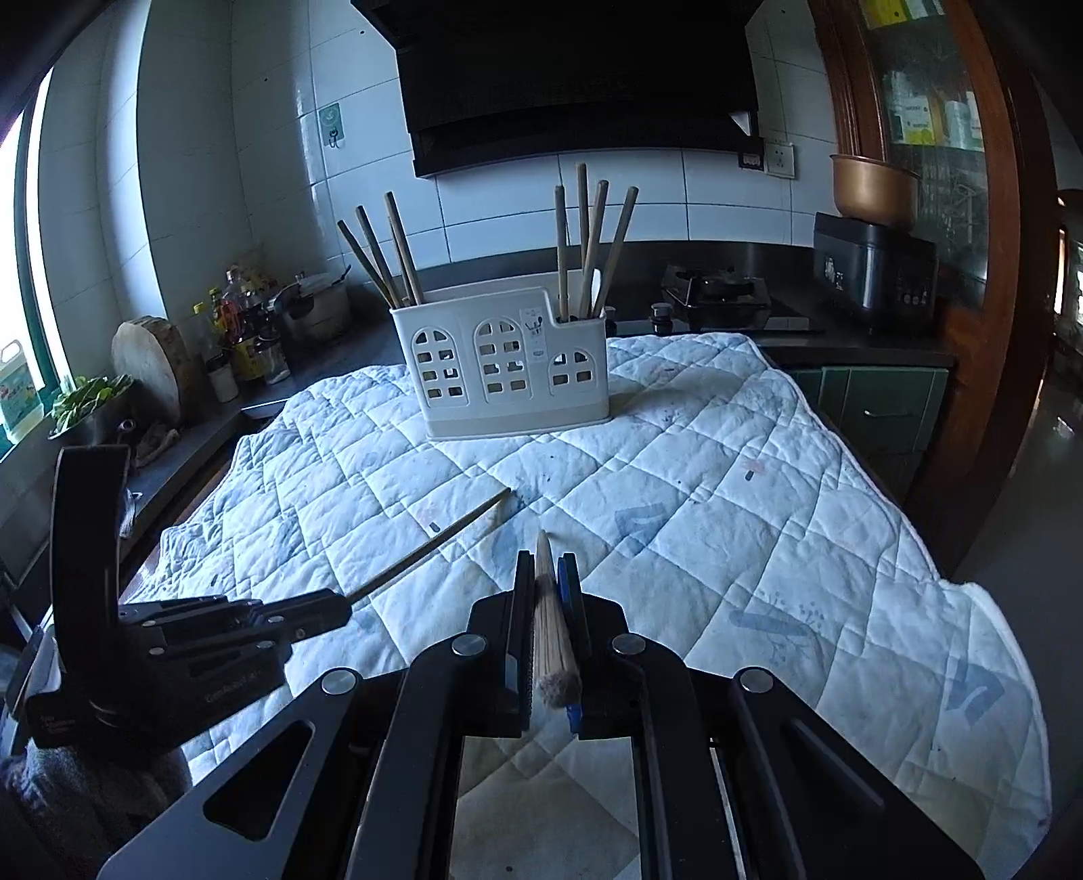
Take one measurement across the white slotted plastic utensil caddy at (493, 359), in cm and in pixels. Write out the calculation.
Actual span ≈ 18.7 cm
Edge pixels: (410, 372), (605, 342)
Apparent span = √((605 − 410)² + (372 − 342)²) = 197 px
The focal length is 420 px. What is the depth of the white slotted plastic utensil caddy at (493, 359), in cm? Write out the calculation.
Depth = focal length × actual span / apparent span = 420 × 18.7 / 197 = 39.9 cm
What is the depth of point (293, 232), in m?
0.976
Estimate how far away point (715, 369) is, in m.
0.478
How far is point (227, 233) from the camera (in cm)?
85.2
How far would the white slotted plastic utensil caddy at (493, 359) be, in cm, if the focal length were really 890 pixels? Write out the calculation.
Depth = focal length × actual span / apparent span = 890 × 18.7 / 197 = 84.5 cm
